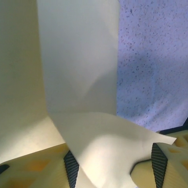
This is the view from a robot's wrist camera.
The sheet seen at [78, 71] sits 70 millimetres from the gripper's fingertips.
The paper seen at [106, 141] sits 21 millimetres from the gripper's fingertips.
